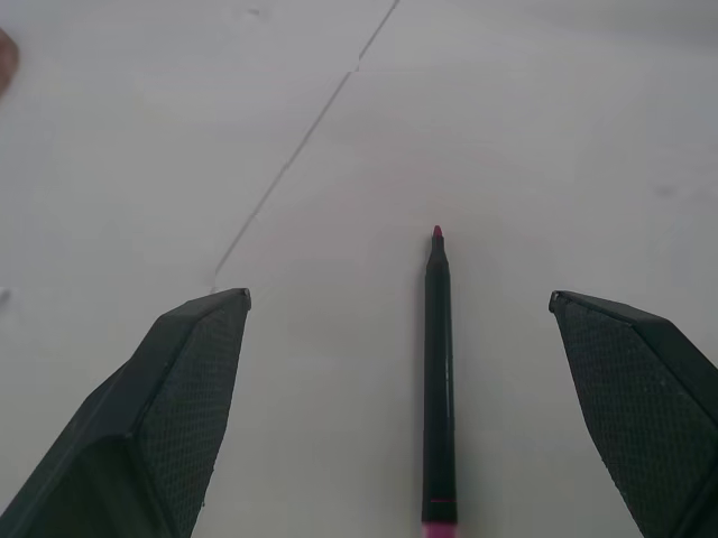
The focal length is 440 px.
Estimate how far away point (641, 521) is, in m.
0.071
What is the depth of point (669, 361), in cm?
6.6
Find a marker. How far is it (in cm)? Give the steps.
Position in the image: (440, 467)
Opposite edges: (424, 382), (452, 382)
Size in pixels = 452 - 424 = 28 px
Physical size: about 1.0 cm
Depth = focal length * physical size / size in pixels = 440 * 1.0 / 28 = 15.7 cm
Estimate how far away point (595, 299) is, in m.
0.093
